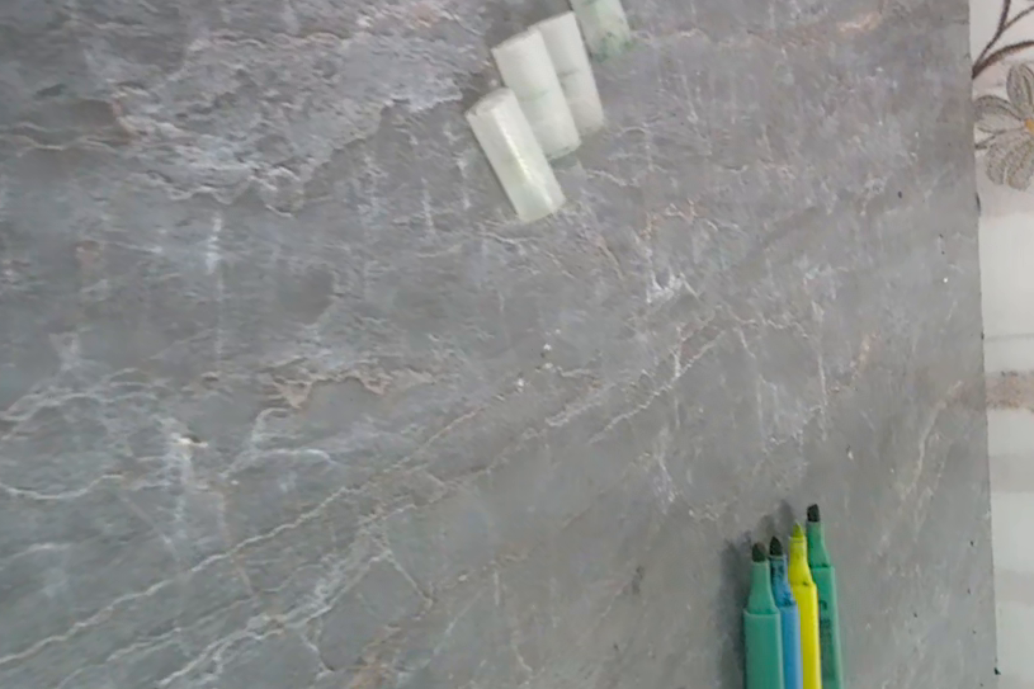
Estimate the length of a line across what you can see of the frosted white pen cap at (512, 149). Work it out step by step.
Physical size ≈ 3.8 cm
Endpoints: (485, 96), (547, 215)
Apparent size = √((547 - 485)² + (215 - 96)²) = 134 px
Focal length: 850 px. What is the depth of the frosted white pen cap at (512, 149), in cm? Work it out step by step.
Depth = focal length × physical size / apparent size = 850 × 3.8 / 134 = 24.1 cm
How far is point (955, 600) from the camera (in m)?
0.586
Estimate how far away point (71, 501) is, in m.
0.164
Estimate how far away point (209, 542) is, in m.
0.184
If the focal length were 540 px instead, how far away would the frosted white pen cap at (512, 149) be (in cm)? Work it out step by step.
Depth = focal length × physical size / apparent size = 540 × 3.8 / 134 = 15.3 cm
